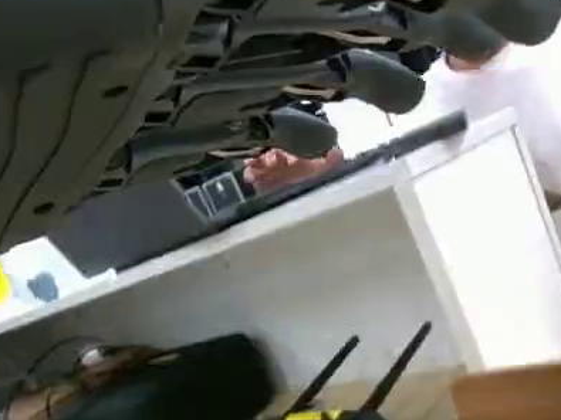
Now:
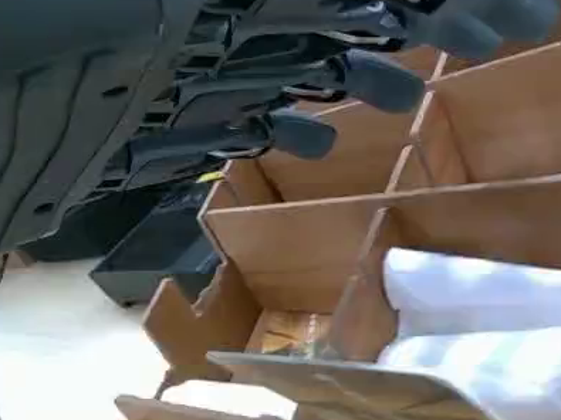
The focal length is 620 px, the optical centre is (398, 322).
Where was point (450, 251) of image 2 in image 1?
out of view
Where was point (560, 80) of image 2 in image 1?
out of view
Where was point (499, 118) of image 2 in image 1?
out of view
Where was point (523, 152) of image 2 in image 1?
out of view
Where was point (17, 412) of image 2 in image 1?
out of view
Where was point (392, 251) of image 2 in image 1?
out of view
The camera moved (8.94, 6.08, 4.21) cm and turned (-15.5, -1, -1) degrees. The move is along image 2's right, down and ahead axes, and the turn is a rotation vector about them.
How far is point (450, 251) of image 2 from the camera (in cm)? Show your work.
In image 1: out of view, so can't triangulate
Estimated depth ≈ 19.4 cm
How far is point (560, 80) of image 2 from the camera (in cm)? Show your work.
In image 1: out of view, so can't triangulate
Estimated depth ≈ 19.5 cm
